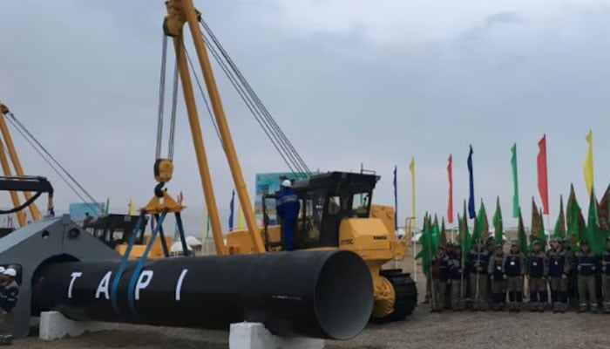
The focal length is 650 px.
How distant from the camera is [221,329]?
8891 mm

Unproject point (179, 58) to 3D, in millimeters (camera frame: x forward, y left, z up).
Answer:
(15859, 3060, 2806)

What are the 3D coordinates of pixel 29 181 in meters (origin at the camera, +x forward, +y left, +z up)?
(13.77, 5.82, -0.16)

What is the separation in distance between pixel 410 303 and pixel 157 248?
30.3ft

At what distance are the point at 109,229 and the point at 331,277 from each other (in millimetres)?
13591

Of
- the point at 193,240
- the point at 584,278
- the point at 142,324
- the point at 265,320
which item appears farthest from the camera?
the point at 193,240

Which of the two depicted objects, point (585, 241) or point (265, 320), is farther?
point (585, 241)

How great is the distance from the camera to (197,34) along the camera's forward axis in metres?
15.2

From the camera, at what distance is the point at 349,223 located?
13.6 meters

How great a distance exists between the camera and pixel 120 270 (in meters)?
10.2

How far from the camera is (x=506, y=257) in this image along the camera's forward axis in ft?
51.1

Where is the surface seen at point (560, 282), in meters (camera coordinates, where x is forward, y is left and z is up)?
(14.77, -5.79, -2.44)

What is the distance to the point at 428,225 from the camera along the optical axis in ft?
60.6

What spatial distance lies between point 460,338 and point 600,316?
4319 mm

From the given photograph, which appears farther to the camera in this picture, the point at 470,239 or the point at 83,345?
the point at 470,239

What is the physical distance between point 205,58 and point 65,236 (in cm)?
551

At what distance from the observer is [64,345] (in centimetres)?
1048

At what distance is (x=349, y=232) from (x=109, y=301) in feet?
17.4

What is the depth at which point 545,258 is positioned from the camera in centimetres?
1509

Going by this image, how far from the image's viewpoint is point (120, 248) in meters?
19.9

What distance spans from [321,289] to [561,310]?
28.4 feet

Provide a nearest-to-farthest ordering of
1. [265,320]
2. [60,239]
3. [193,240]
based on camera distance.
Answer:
[265,320] < [60,239] < [193,240]

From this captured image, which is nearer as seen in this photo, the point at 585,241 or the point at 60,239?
the point at 60,239
